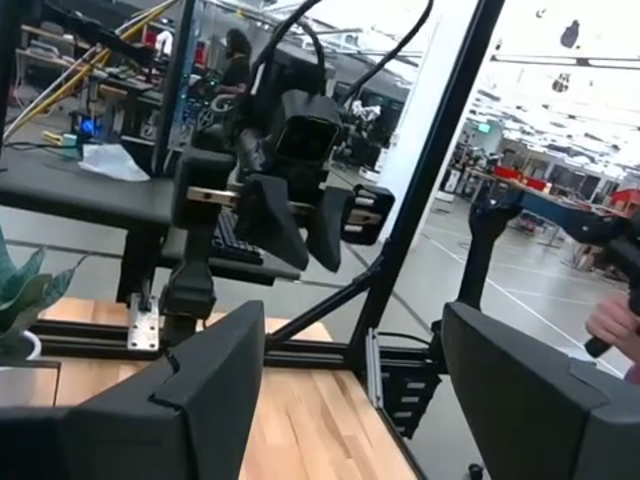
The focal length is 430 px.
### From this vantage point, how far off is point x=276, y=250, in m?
0.323 metres, roughly.

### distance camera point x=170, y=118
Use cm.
Roughly 97.0 centimetres.

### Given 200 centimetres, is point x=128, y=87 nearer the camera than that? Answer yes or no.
No.

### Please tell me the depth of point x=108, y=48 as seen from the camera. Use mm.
1041 millimetres or so.

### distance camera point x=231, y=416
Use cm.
7.8 centimetres from the camera.

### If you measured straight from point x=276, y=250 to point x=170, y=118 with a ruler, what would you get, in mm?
About 769 millimetres apart.

